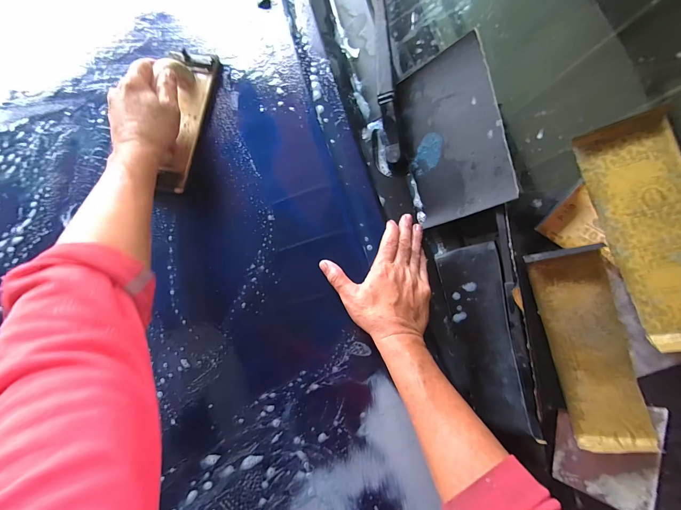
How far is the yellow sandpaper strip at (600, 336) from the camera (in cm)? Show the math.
Opposite edges: (562, 249), (621, 453)
True size ≈ 25.4 cm
Size in the image = √((621 - 562)² + (453 - 249)²) = 212 px
Focal length ≈ 300 px
Distance from the camera = focal length × true size / size in the image = 300 × 25.4 / 212 = 35.9 cm
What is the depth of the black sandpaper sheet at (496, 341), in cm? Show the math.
Opposite edges: (465, 246), (512, 434)
True size ≈ 26.2 cm
Size in the image = √((512 - 465)² + (434 - 246)²) = 194 px
Distance from the camera = focal length × true size / size in the image = 300 × 26.2 / 194 = 40.5 cm
